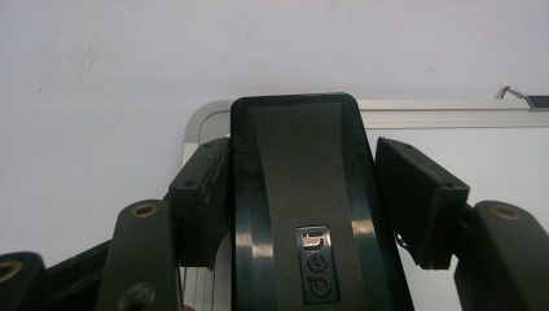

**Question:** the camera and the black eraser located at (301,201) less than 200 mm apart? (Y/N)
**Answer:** Y.

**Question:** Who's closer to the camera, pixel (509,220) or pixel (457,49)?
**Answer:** pixel (509,220)

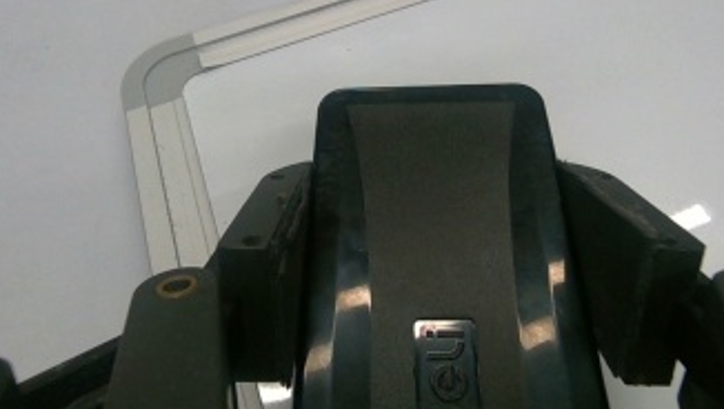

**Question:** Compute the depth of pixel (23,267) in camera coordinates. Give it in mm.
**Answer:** That's 134 mm.

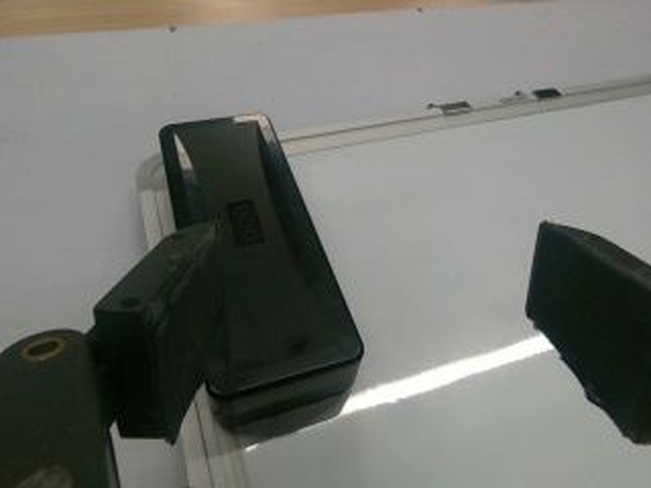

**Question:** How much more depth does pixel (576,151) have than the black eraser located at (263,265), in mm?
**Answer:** My estimate is 103 mm.

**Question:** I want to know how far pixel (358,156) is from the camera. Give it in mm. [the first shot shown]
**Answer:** Close to 88 mm.

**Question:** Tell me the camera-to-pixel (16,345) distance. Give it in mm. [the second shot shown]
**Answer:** The depth is 124 mm.

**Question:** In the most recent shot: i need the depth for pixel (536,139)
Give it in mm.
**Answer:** It's 259 mm away.

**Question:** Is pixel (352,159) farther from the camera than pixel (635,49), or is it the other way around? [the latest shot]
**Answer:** That's pixel (635,49).

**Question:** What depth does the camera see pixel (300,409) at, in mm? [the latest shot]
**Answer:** I'd estimate 155 mm.

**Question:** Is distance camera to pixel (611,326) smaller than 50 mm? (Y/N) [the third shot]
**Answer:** N.

